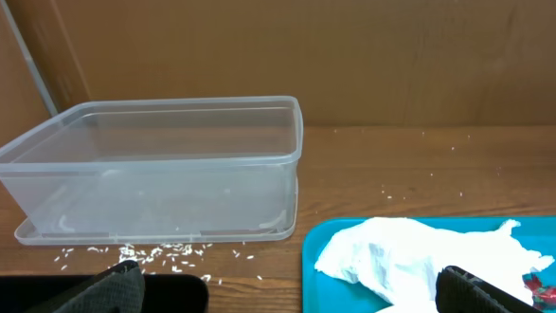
The white napkin seen at column 390, row 253 lies ahead of the gripper tips, along the gripper axis, by 5.3 inches.
In the wrist camera image, the vertical offset of the big teal serving tray seen at column 340, row 302 from the gripper's pointing line is 5.9 inches down.
The remaining forward travel before the fingers are even with the big teal serving tray seen at column 340, row 302 is 4.7 inches.
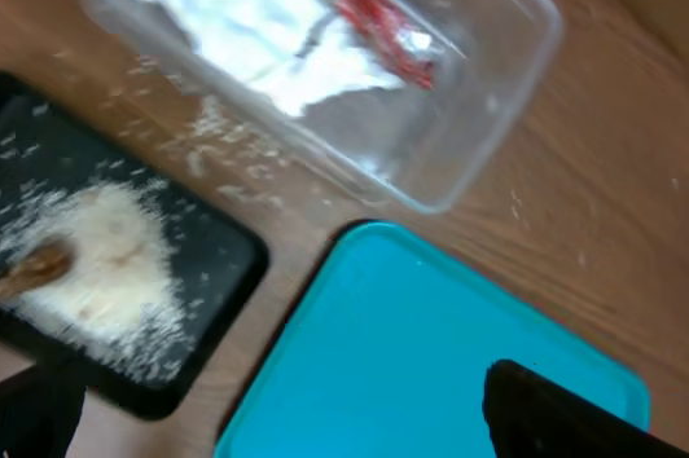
The big teal tray seen at column 367, row 391 lies ahead of the gripper tips, along the gripper axis, by 9.1 inches.
In the wrist camera image, the vertical offset of the black tray seen at column 4, row 113 from the gripper's pointing line is 0.2 inches up.
The remaining forward travel before the fingers are even with the black tray seen at column 4, row 113 is 11.0 inches.
